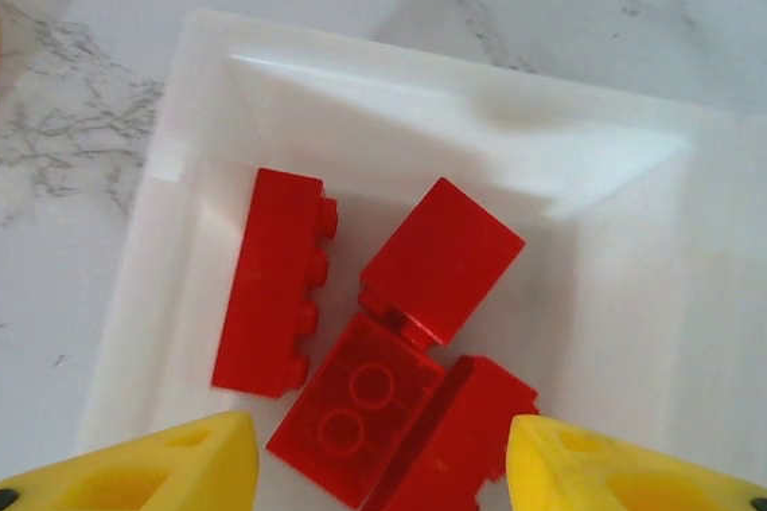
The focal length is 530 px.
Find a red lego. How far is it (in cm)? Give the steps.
Pixel: (273, 312)
Endpoints: (256, 393), (299, 177)
Size in the image = √((299 - 256)² + (393 - 177)²) = 220 px
Real size ≈ 6.2 cm
Depth = focal length · real size / size in the image = 530 · 6.2 / 220 = 14.9 cm
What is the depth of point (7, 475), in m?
0.170
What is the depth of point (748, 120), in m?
0.112
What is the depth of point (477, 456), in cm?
14.3
